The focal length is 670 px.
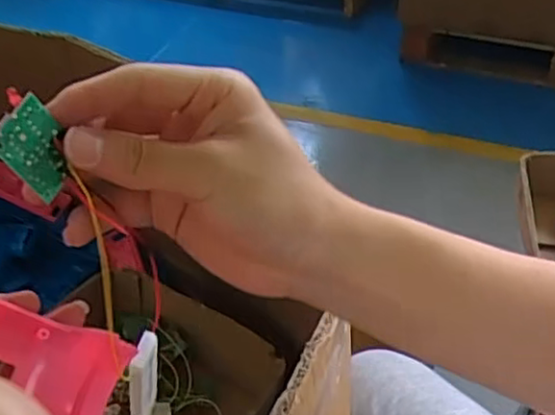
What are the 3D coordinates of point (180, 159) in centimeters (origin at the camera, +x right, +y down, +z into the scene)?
(-3.9, -1.9, 26.6)

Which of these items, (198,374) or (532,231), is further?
(532,231)

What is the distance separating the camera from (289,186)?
0.885 feet

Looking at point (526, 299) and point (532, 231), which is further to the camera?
point (532, 231)

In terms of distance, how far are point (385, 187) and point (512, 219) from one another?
0.353 metres

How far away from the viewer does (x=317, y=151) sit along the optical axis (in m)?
1.933

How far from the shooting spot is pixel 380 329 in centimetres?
31.0

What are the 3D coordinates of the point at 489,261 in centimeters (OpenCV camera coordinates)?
(9.8, 2.5, 30.7)

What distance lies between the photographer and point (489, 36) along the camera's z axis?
2.092 m

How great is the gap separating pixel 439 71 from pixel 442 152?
1.711ft

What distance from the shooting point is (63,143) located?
259mm

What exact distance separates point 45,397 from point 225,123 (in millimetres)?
132

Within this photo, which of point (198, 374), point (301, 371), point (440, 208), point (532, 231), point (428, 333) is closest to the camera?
point (428, 333)

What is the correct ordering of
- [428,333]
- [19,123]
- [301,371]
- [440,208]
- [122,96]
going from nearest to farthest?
[19,123] < [122,96] < [428,333] < [301,371] < [440,208]

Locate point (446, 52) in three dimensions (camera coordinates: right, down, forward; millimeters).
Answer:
(531, -487, 2099)

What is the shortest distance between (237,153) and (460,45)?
6.592 feet

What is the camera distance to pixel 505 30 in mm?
2050

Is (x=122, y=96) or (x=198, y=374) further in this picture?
(x=198, y=374)

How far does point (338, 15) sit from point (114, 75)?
2.641 metres

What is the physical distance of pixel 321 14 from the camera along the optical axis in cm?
282.3

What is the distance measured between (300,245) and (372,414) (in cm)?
39.5

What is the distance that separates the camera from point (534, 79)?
2018 mm

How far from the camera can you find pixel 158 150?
269 millimetres
